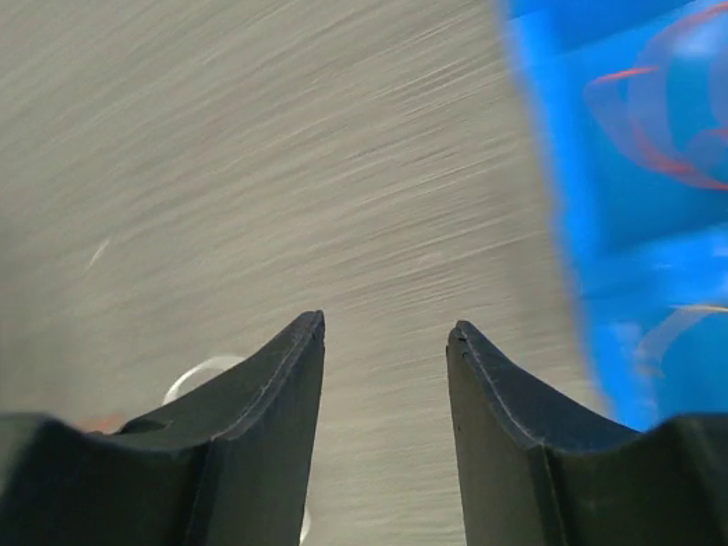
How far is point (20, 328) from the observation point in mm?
531

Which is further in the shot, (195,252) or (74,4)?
(74,4)

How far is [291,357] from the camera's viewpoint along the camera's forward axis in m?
0.109

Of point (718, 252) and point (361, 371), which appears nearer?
point (718, 252)

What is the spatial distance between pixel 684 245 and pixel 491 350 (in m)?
0.097

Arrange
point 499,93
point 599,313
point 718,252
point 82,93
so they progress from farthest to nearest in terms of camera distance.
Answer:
point 82,93, point 499,93, point 599,313, point 718,252

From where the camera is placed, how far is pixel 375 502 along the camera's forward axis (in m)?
0.339

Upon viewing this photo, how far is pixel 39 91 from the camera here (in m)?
0.541

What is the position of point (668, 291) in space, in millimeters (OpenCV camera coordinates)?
(99, 6, 171)

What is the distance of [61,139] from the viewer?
518 mm

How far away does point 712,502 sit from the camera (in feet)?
0.104

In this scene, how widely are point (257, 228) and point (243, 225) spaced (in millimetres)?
14

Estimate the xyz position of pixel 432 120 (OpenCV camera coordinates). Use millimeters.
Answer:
(43, -95, 334)

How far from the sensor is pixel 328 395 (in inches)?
14.16

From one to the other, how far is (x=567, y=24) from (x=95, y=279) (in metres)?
0.419

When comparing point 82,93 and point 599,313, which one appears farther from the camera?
point 82,93

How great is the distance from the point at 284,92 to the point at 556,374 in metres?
0.266

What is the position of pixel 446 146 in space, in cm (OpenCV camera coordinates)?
(5.1, -7.7, 32.8)

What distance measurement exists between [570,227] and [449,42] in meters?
0.159

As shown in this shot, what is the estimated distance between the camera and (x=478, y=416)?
94 millimetres

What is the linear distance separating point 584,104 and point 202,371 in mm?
318

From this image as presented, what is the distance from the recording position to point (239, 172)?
0.408m

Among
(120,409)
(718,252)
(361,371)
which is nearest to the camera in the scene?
(718,252)
